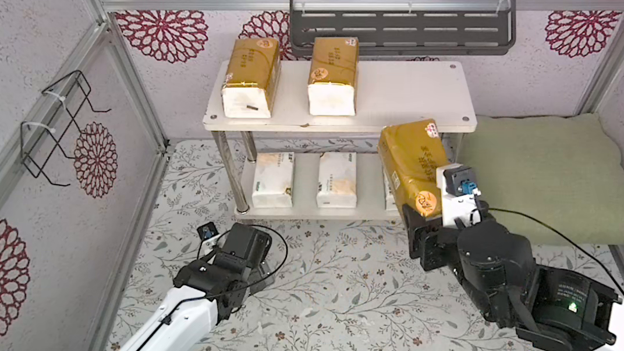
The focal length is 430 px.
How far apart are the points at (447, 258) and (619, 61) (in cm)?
83.2
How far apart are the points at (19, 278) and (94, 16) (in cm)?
56.7
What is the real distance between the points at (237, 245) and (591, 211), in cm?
75.4
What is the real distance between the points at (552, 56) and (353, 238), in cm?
68.2
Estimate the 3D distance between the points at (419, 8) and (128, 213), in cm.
88.0
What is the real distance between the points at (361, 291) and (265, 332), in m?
0.221
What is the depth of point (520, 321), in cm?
45.4
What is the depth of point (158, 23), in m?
1.006
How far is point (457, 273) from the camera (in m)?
0.532
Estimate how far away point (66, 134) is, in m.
0.809
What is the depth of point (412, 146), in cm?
63.0
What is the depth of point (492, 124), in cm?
112.2
